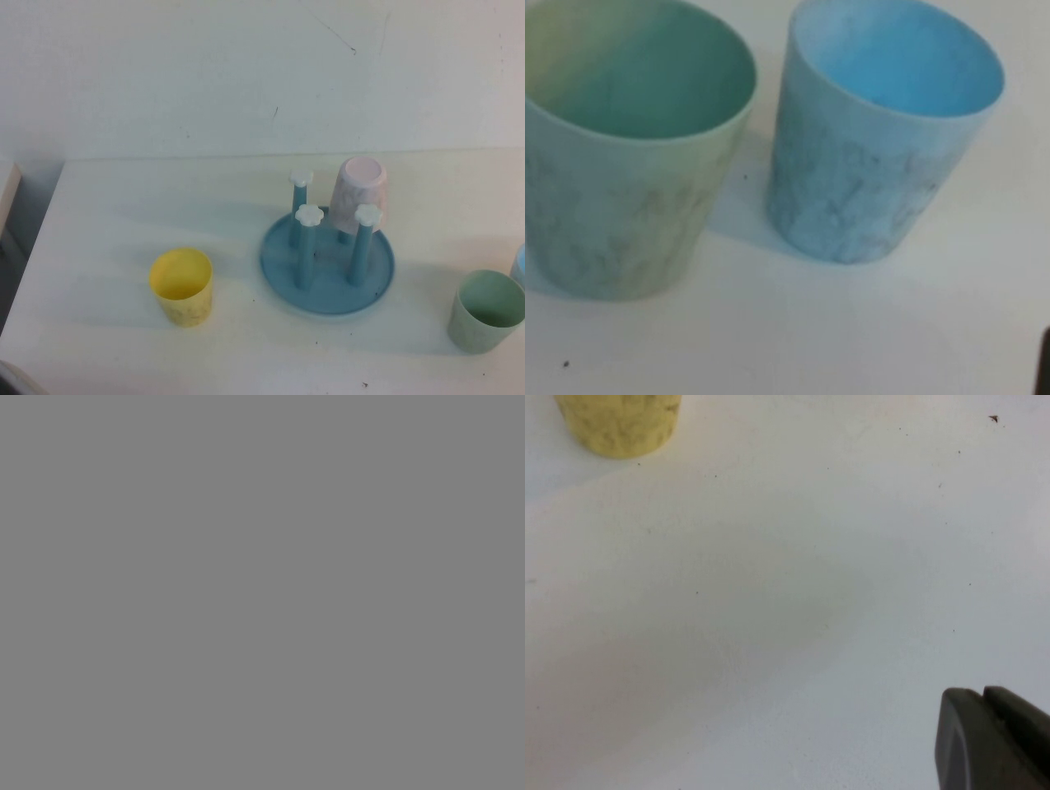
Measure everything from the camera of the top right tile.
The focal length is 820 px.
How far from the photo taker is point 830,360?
0.299 metres

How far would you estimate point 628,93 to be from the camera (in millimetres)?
289

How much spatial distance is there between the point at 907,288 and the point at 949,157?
7.0cm

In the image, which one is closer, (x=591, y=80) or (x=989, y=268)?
(x=591, y=80)

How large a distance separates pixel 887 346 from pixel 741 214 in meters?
0.080

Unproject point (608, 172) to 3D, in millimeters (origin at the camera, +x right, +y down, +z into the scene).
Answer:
(-51, -7, 230)

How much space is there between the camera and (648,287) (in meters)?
0.291

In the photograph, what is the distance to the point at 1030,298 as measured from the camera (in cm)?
34.5

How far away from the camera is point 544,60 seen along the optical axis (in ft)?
0.859

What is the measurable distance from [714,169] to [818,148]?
0.153 ft

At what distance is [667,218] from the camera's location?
25.5 cm

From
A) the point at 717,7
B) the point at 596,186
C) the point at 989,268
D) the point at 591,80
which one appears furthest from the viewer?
the point at 717,7

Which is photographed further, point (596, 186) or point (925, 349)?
point (925, 349)

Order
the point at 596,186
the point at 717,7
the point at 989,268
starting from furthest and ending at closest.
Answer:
1. the point at 717,7
2. the point at 989,268
3. the point at 596,186

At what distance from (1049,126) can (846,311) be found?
0.612ft

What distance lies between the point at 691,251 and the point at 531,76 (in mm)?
83

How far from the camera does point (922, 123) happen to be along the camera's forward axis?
0.261 metres

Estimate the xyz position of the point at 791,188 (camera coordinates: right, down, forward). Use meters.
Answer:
(0.002, -0.003, 0.308)

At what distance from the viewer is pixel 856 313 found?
0.317 m

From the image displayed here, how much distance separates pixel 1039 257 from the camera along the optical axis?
36.4 centimetres

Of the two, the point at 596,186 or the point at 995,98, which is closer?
the point at 596,186

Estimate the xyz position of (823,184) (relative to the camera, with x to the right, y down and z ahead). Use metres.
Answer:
(0.013, -0.005, 0.294)

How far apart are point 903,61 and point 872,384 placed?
125 mm
